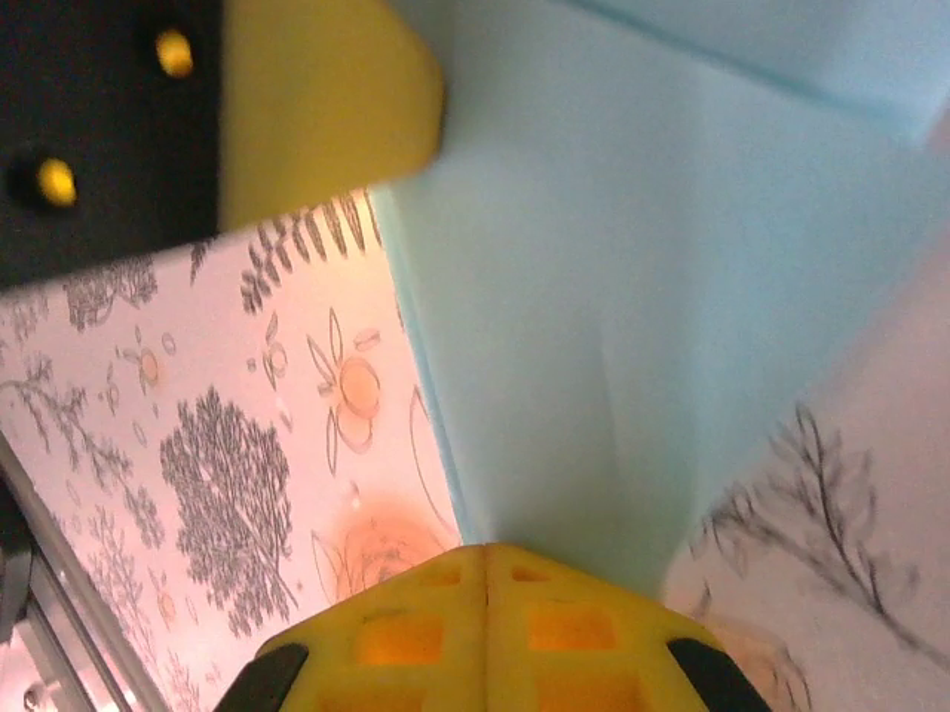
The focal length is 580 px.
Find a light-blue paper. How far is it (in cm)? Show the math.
Pixel: (647, 238)
Edge pixels: (520, 541), (710, 63)
Span in the image = sqrt((710 - 520)^2 + (541 - 63)^2) = 514 px
True span ≈ 7.0 cm
Depth = focal length * true span / span in the image = 580 * 7.0 / 514 = 7.9 cm
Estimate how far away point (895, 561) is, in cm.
6.2
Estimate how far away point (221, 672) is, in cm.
15.6
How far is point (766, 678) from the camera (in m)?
0.072
